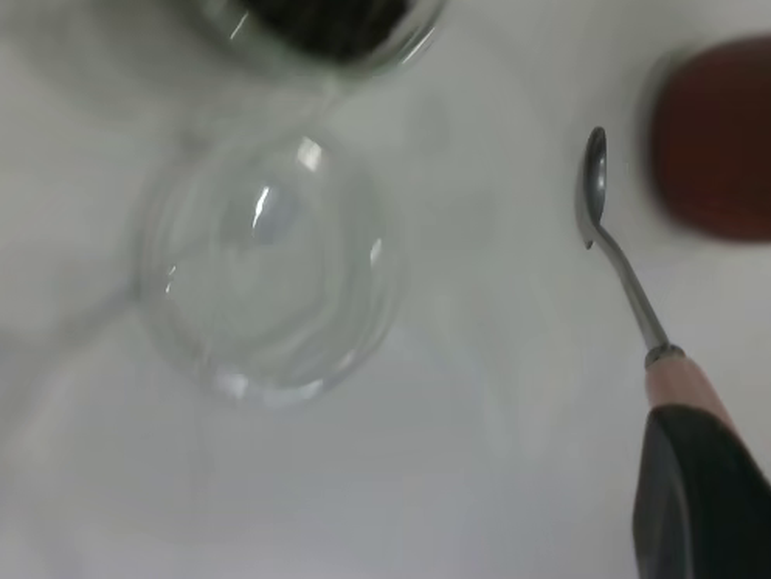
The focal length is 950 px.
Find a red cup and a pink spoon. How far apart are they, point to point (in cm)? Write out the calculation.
Red cup: pixel (753, 134), depth: about 39.5 cm
Pink spoon: pixel (619, 255), depth: about 43.3 cm
Gap in the image plane: about 6.7 cm
Depth gap = 43.3 - 39.5 = 3.8 cm
Distance = sqrt(gap in the image plane^2 + depth gap^2) = sqrt(6.7^2 + 3.8^2) = 7.7 cm
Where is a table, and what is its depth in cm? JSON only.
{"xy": [497, 500], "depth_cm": 38.0}
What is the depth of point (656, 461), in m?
0.11
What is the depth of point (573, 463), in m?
0.41
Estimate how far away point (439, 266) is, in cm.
36.3
